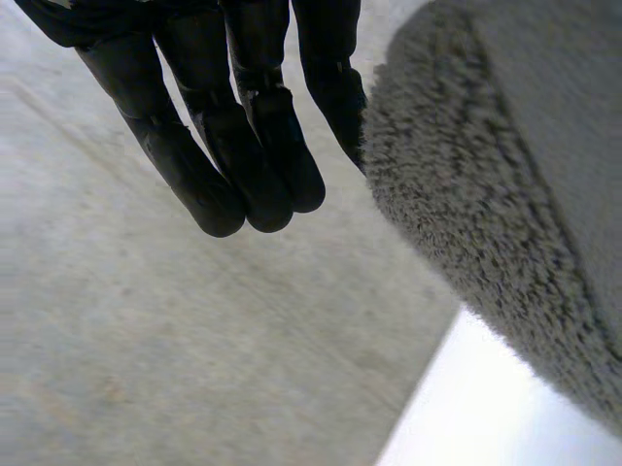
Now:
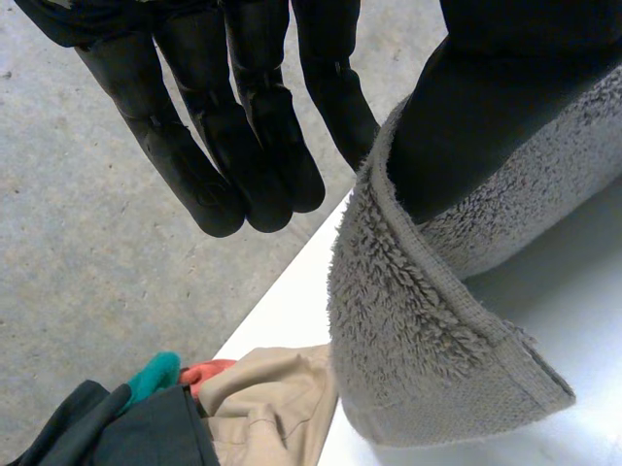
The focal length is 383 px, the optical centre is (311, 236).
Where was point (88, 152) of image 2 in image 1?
[197, 357]
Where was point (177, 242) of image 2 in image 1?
[280, 437]
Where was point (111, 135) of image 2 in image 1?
[216, 336]
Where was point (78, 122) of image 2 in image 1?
[188, 328]
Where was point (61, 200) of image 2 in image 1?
[174, 409]
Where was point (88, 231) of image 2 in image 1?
[198, 439]
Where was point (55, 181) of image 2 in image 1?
[169, 390]
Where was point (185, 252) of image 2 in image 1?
[289, 448]
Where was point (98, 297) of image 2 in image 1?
out of view
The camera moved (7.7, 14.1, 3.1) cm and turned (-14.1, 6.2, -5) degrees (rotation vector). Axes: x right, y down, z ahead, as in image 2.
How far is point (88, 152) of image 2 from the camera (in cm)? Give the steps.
In image 1: (197, 357)
Lens distortion: small
With the camera's turn undone = (197, 357) rotated by (14.1, -6.2, 5) degrees = (150, 250)
Shift in y = 250 - 152 = 98 px
Pixels from centre = 250 - 236 = 14 px
Depth = (focal length * move down - pixels from centre * move ahead) / shift = (383 * 14.1 - 14 * 3.1) / 98 = (5400.3 - 43.4) / 98 = 5356.9 / 98 = 54.7 cm
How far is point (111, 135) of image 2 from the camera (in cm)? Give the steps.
In image 1: (216, 336)
Lens distortion: small
With the camera's turn undone = (216, 336) rotated by (14.1, -6.2, 5) degrees = (170, 231)
Shift in y = 231 - 135 = 96 px
Pixels from centre = 231 - 236 = -5 px
Depth = (focal length * move down - pixels from centre * move ahead) / shift = (383 * 14.1 - (-5) * 3.1) / 96 = (5400.3 - (-15.5)) / 96 = 5415.8 / 96 = 56.4 cm
